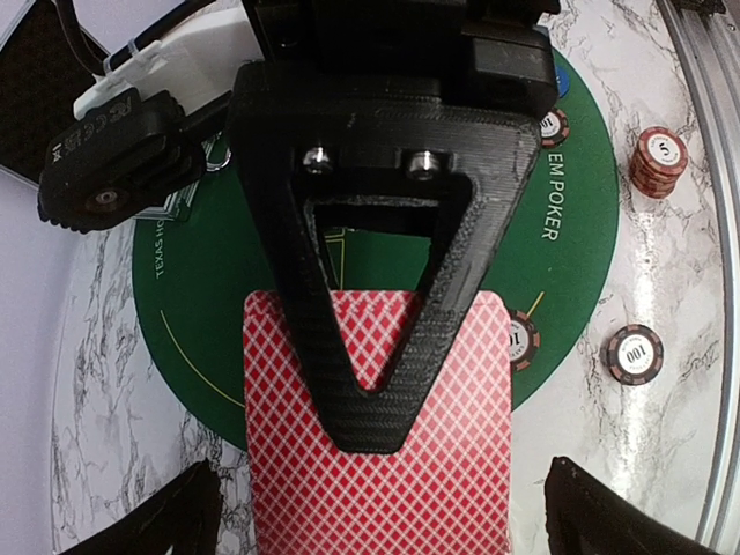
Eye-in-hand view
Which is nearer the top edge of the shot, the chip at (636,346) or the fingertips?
the chip at (636,346)
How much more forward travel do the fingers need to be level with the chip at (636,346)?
11 centimetres
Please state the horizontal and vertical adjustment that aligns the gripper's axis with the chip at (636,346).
17 centimetres right and 4 centimetres down
